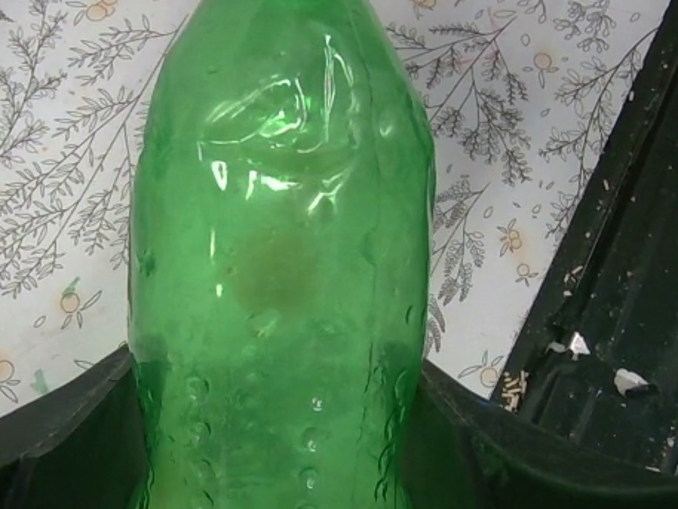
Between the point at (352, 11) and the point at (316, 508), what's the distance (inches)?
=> 3.3 inches
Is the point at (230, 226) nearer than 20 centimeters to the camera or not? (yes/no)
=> yes
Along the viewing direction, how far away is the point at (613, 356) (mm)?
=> 275 millimeters
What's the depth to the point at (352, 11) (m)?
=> 0.103 meters
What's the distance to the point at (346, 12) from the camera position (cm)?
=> 10.2 centimeters
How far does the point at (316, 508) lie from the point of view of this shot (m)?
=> 0.091 meters
